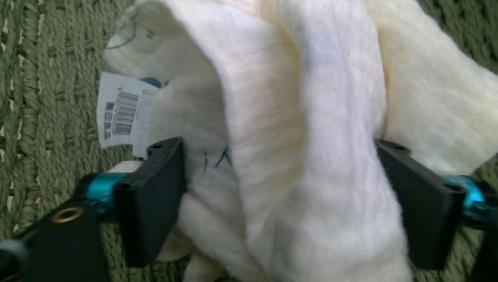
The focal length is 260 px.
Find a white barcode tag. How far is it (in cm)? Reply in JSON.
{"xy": [120, 112], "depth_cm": 10.8}
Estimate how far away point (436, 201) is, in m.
0.065
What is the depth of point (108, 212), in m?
0.072
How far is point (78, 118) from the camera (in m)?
0.127
